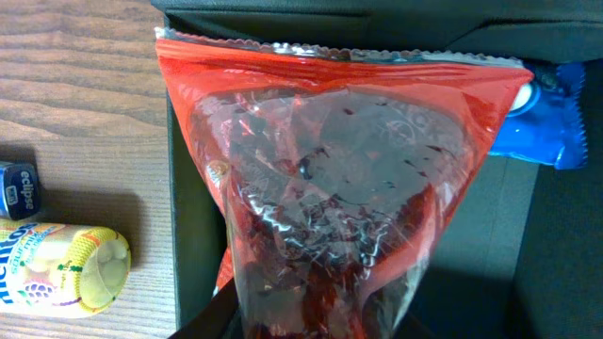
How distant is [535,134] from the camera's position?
0.14 meters

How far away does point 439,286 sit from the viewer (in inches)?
8.16

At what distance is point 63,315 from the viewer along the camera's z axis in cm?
18.8

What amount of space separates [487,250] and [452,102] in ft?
0.50

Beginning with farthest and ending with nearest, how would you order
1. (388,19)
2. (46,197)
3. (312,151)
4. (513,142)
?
(46,197), (513,142), (388,19), (312,151)

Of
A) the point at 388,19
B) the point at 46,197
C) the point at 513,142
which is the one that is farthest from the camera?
the point at 46,197

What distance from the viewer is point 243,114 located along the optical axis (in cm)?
9.2

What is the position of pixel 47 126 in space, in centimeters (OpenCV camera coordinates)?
(-18.3, -3.1, 21.5)

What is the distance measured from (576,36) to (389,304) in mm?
125

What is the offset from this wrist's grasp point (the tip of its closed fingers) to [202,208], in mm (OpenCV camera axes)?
(-53, -13, 65)

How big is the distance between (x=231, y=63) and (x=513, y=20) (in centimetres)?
9.8

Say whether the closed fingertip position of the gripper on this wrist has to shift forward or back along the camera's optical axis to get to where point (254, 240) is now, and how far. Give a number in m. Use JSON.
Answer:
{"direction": "back", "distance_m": 0.023}

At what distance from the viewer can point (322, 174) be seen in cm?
8.2

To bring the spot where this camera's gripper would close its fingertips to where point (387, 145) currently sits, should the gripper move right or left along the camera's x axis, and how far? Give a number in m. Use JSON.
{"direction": "right", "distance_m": 0.024}

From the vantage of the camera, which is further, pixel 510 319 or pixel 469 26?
pixel 510 319

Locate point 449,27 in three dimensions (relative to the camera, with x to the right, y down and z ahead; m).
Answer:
(0.055, -0.053, 0.114)

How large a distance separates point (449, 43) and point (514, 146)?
2.48 inches

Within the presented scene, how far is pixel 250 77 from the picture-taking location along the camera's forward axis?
0.313 feet

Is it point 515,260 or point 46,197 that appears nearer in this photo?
point 515,260

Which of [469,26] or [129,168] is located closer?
[469,26]

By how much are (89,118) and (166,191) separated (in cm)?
7.3

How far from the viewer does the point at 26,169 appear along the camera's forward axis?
217 millimetres

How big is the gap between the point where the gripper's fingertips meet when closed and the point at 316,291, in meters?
0.03

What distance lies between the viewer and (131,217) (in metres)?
0.22

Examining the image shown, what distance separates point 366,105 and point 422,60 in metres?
0.02

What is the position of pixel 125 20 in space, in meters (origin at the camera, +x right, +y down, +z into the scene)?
(-0.114, -0.096, 0.193)

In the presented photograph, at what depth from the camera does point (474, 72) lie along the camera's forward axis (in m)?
0.09
